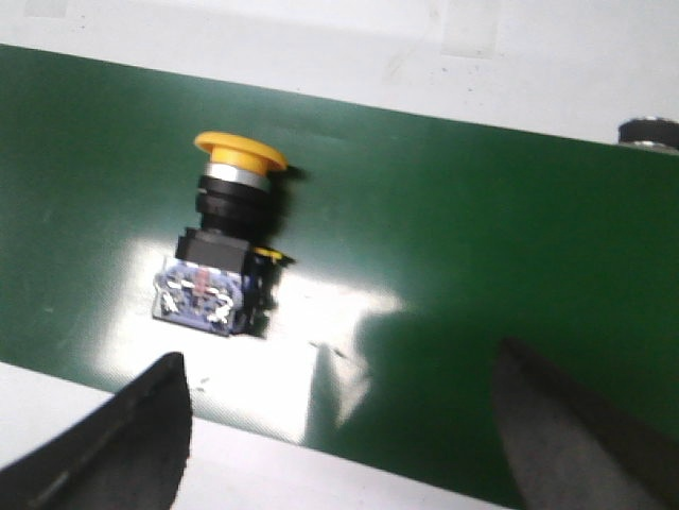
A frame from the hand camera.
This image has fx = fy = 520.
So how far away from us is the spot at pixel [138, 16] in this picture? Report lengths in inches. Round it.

13 in

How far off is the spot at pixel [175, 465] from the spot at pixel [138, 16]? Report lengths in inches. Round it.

12 in

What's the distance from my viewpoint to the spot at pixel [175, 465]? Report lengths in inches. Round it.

4 in

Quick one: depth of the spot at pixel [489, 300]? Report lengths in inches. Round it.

9 in

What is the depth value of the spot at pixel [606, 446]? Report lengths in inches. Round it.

3 in

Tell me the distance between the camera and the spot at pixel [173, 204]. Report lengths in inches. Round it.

10 in

